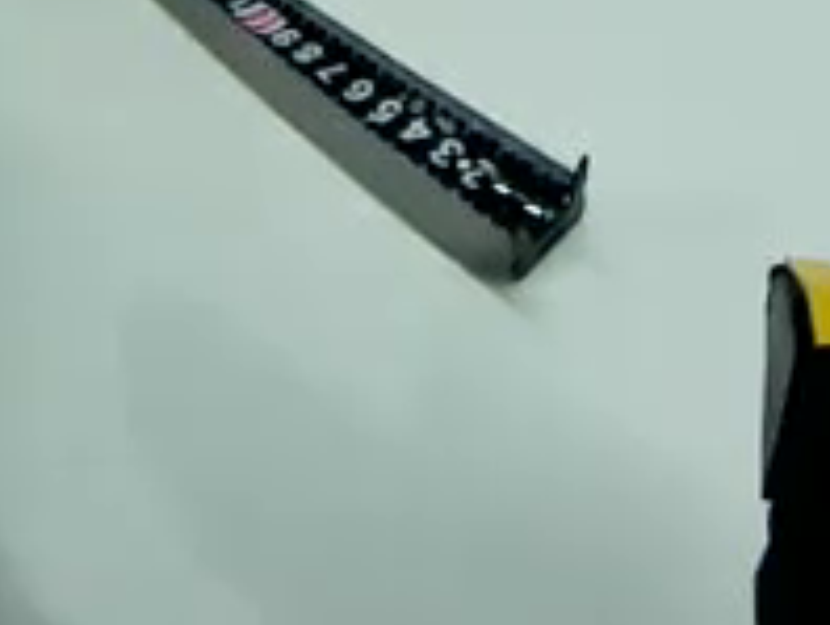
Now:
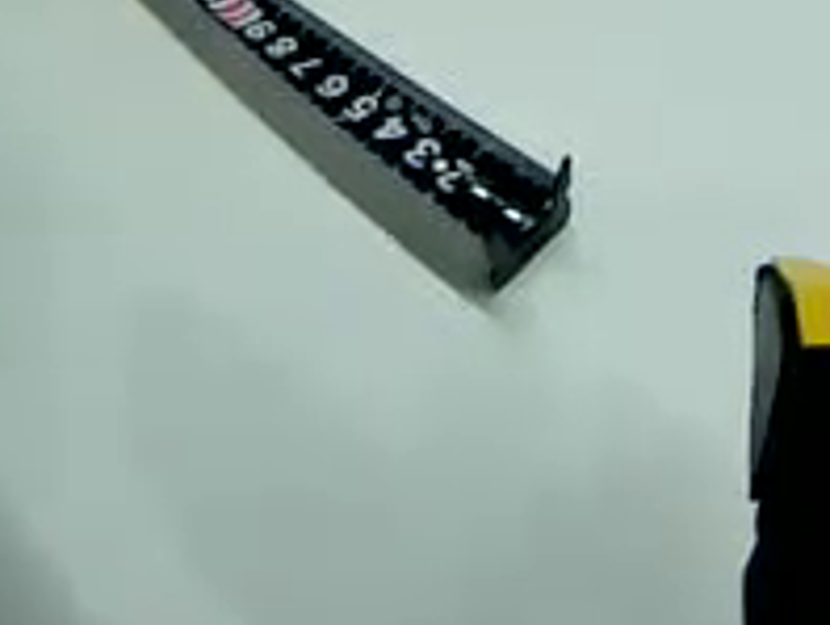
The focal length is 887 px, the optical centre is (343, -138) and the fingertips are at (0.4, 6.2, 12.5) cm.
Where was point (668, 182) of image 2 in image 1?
[681, 183]
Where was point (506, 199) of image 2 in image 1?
[527, 195]
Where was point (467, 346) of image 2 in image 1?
[481, 337]
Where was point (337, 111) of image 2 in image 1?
[363, 113]
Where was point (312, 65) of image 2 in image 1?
[338, 70]
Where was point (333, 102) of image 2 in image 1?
[359, 105]
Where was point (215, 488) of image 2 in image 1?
[220, 484]
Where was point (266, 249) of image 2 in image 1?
[294, 245]
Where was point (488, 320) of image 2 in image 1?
[507, 310]
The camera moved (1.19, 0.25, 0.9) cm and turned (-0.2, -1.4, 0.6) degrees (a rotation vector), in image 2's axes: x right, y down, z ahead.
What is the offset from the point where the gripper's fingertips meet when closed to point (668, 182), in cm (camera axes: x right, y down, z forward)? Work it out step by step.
Match in image 1: (681, 183)
Lens distortion: too large to triangulate
Depth by eye ≈ 18.2 cm
Right of the camera ≈ 7.4 cm
Down from the camera ≈ 7.2 cm
From the fingertips = (right, down, depth) - fingertips = (7.4, 7.2, 18.2) - (0.4, 6.2, 12.5) = (7.0, 1.0, 5.7) cm
Would closing now pinch that exact spot? no
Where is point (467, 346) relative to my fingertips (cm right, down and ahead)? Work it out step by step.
Match in image 1: (481, 337)
Lens distortion: too large to triangulate
Depth by eye ≈ 16.2 cm
Right of the camera ≈ 2.5 cm
Down from the camera ≈ 9.9 cm
From the fingertips = (right, down, depth) - fingertips = (2.5, 9.9, 16.2) - (0.4, 6.2, 12.5) = (2.1, 3.7, 3.7) cm
Would closing now pinch that exact spot? no
